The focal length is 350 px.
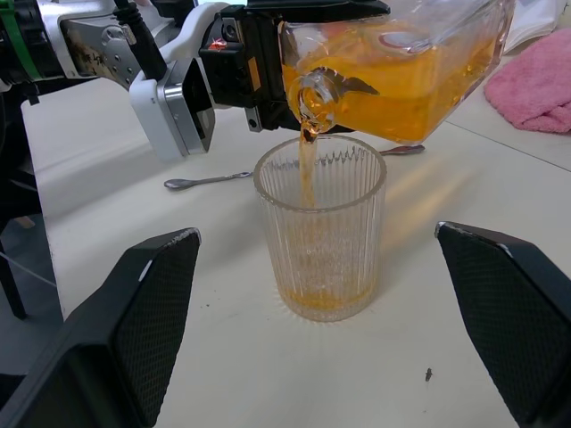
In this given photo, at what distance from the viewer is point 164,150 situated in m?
0.181

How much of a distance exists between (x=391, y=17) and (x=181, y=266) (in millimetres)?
151

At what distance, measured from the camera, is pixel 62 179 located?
365 mm

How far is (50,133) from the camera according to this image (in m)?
0.448

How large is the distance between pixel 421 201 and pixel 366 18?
158 mm

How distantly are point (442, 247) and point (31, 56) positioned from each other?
287mm

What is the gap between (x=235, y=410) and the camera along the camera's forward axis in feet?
0.591

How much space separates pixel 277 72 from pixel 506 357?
0.180m

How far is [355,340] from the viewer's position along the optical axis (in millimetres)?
203

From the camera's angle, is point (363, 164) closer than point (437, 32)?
No

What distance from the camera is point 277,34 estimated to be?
194 mm

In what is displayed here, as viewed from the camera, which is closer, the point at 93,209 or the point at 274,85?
the point at 274,85

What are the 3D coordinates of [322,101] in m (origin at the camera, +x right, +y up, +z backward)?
(0.017, 0.052, -0.168)

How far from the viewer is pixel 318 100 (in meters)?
0.168

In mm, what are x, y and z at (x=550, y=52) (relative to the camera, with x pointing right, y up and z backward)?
(283, 168, -375)

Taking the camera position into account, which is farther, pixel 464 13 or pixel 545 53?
pixel 545 53

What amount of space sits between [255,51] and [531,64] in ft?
1.135

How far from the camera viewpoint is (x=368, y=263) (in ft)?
0.634

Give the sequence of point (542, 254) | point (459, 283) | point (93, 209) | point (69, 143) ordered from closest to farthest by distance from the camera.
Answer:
point (542, 254)
point (459, 283)
point (93, 209)
point (69, 143)

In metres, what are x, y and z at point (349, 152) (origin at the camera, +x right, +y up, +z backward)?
(0.035, 0.032, -0.198)

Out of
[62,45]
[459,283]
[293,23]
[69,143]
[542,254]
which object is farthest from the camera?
[69,143]

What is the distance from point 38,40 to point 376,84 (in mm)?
230

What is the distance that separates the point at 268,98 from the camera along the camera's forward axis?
0.710ft
